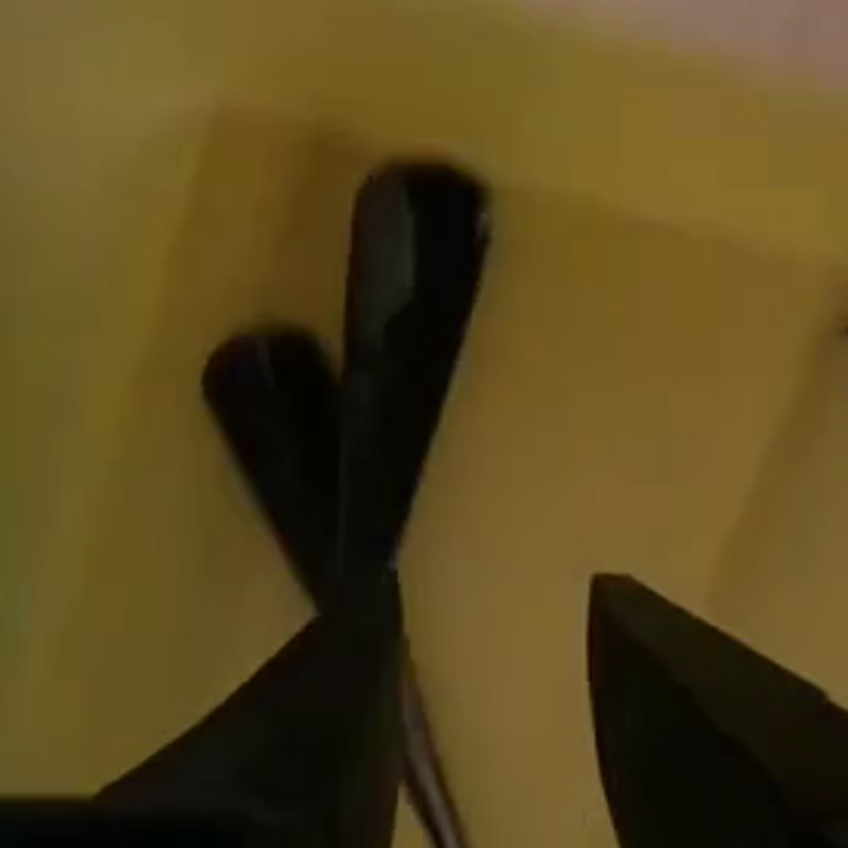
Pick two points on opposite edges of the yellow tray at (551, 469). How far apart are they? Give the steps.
Physical size ~ 12.5 cm
Endpoints: (468, 827), (650, 52)
Size in the image = sqrt((650 - 468)**2 + (827 - 52)**2) = 796 px
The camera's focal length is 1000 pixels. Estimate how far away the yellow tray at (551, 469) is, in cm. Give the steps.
Distance from the camera = focal length * physical size / size in the image = 1000 * 12.5 / 796 = 15.7 cm
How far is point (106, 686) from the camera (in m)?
0.162
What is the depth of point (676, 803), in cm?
8.1
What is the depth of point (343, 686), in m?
0.076
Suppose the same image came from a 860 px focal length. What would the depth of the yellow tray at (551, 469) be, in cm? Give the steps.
Distance from the camera = focal length * physical size / size in the image = 860 * 12.5 / 796 = 13.5 cm
